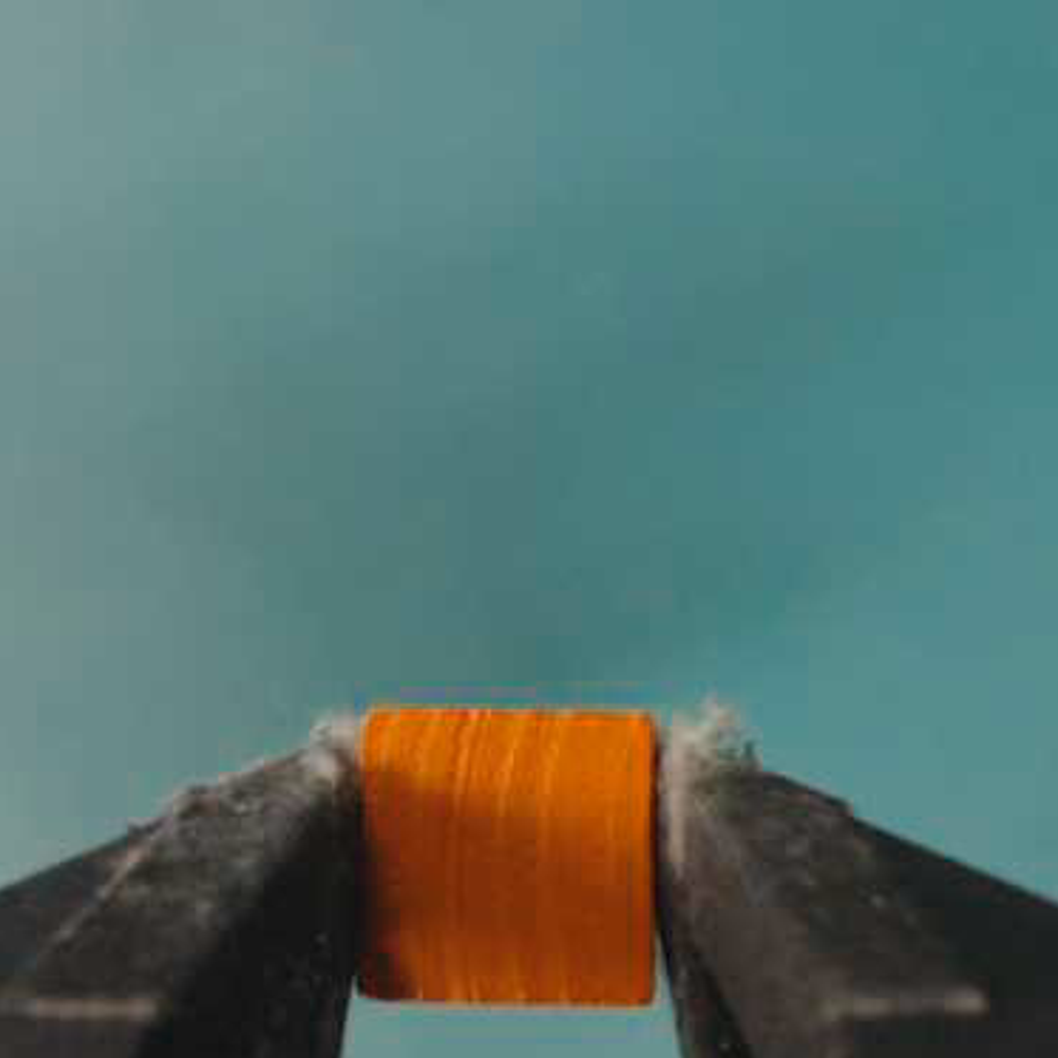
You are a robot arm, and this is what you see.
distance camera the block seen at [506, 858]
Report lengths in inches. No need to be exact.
It's about 5in away.
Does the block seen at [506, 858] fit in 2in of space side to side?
Yes
